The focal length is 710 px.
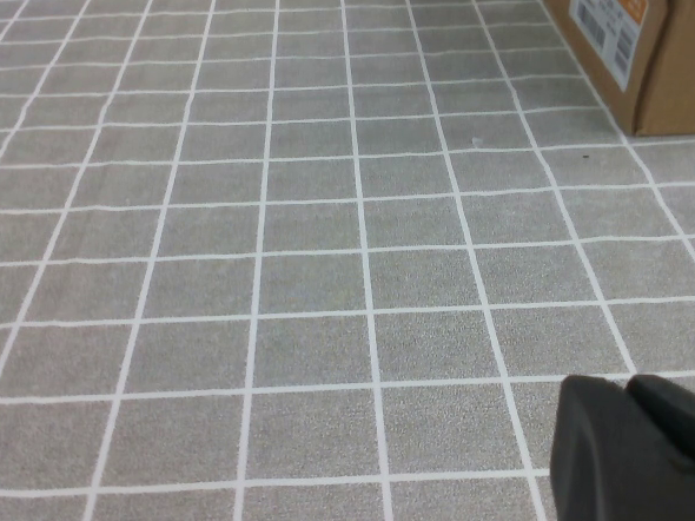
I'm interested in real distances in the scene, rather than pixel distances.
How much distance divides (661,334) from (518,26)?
0.293 metres

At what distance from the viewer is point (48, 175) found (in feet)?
1.246

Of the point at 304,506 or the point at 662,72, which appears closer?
the point at 304,506

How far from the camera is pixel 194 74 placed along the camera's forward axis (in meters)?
0.462

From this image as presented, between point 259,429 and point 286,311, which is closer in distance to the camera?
point 259,429

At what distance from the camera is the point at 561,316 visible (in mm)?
297

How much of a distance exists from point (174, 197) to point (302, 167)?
0.068m

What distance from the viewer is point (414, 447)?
0.249 m

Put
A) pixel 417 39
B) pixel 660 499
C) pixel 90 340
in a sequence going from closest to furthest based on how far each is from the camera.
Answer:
pixel 660 499, pixel 90 340, pixel 417 39

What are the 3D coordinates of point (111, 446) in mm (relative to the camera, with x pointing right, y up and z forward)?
(-83, -66, 251)

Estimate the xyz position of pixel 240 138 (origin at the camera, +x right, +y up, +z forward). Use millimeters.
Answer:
(-60, 69, 404)

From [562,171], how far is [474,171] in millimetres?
45

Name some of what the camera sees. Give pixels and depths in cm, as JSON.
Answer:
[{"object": "printed label", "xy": [610, 31], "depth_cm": 41.1}]

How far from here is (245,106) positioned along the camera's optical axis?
1.416ft

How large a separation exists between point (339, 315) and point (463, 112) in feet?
0.589

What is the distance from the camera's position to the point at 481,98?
0.435m

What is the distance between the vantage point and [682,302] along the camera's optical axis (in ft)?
0.992

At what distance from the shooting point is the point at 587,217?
1.135ft
